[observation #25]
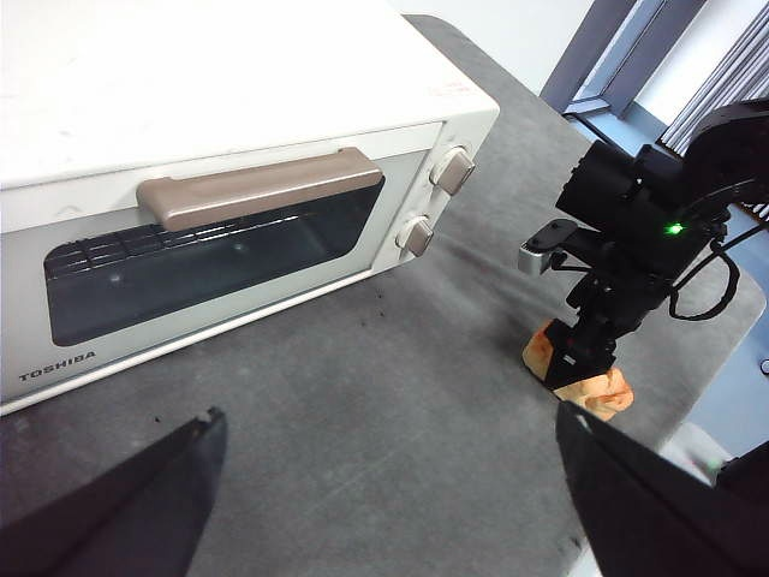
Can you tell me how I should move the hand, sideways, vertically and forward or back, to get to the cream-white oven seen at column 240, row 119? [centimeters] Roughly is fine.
8 cm left; 5 cm up; 20 cm forward

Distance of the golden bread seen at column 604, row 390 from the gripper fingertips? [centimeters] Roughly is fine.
43 cm

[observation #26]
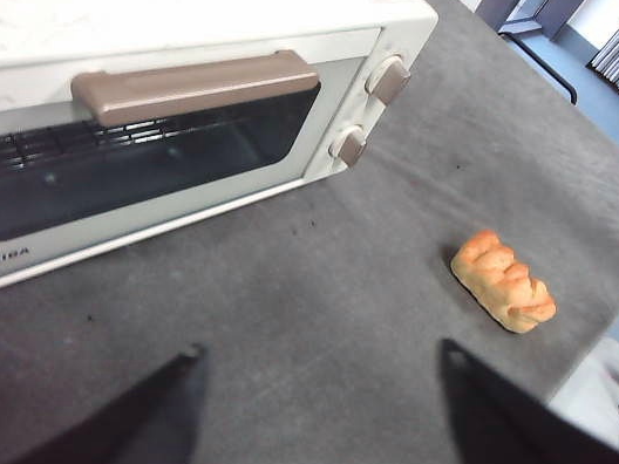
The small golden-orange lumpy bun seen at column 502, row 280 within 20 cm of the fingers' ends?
no

